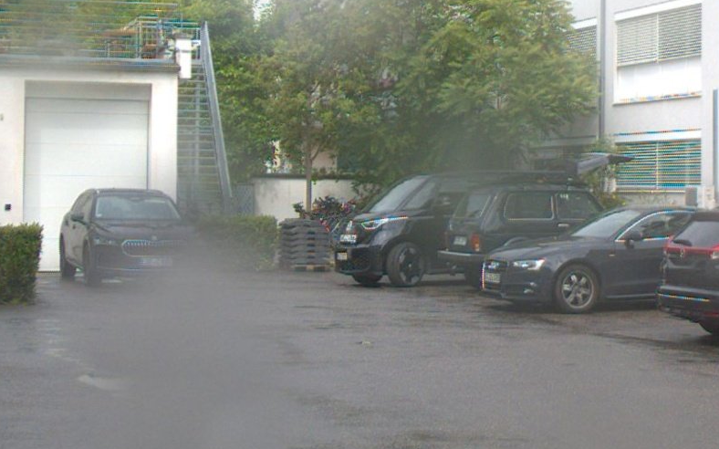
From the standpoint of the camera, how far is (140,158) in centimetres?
3057

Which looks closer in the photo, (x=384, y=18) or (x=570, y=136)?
(x=384, y=18)

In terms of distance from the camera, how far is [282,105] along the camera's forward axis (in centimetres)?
3659

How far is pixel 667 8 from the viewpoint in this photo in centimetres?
3601

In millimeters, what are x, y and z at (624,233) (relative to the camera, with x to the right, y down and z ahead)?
(3571, 116, 19679)

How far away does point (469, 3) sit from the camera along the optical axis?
38608mm

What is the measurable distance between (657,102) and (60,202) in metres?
15.1

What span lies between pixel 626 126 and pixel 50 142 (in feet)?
50.1

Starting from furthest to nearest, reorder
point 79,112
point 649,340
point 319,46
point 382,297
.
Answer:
point 319,46, point 79,112, point 382,297, point 649,340

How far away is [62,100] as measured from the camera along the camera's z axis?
30188mm

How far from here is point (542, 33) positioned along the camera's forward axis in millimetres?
38024

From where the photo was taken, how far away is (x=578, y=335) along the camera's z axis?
1623 cm

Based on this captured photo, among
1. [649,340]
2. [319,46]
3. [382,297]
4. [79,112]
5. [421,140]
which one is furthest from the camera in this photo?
[421,140]

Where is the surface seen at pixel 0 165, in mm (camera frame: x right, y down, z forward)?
(-6974, -1104, 29260)

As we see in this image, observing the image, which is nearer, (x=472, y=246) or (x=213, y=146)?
(x=472, y=246)

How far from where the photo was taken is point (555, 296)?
19.4 meters

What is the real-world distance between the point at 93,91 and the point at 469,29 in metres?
11.7

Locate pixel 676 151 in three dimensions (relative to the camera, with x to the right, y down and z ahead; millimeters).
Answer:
(7809, -1711, 35817)

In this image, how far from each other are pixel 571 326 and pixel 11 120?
1505cm

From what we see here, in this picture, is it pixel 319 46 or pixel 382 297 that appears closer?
pixel 382 297

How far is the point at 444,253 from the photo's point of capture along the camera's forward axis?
78.8 ft

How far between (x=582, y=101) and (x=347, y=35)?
626cm

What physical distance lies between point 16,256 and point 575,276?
24.0 ft
